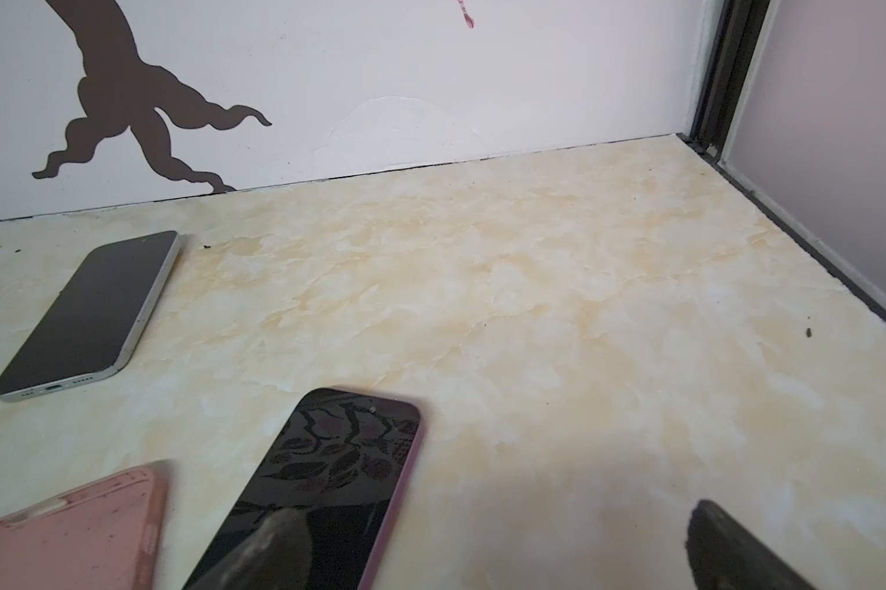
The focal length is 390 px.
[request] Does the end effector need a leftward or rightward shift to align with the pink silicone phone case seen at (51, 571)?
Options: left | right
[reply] left
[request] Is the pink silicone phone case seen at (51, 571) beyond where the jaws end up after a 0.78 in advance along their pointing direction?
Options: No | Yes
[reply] Yes
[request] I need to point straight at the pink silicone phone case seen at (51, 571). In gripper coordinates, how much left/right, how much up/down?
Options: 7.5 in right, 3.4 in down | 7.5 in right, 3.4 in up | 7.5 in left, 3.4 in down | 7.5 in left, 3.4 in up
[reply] 7.5 in left, 3.4 in down
